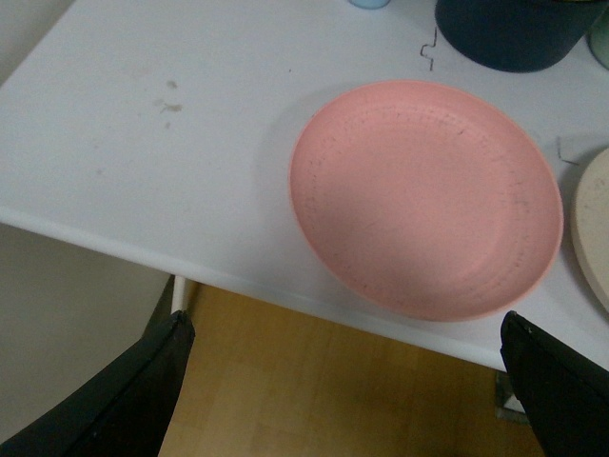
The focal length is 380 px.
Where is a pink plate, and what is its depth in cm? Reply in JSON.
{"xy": [424, 196], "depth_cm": 33.7}
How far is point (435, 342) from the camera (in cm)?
28.7
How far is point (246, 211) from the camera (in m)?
0.32
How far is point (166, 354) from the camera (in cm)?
8.5
